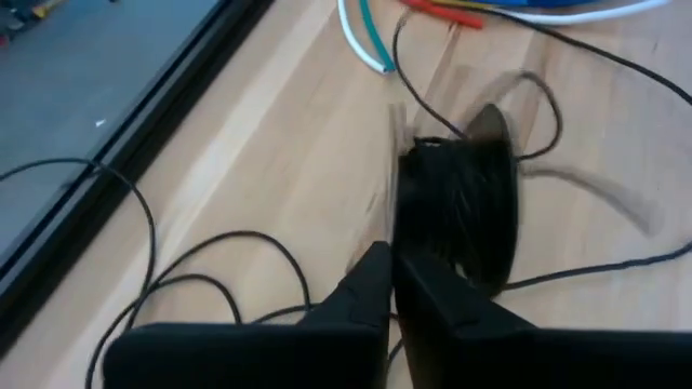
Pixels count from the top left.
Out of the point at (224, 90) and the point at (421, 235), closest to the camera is the point at (421, 235).
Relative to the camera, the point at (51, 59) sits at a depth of 170.3 cm.
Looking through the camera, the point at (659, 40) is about 18.1 cm away.
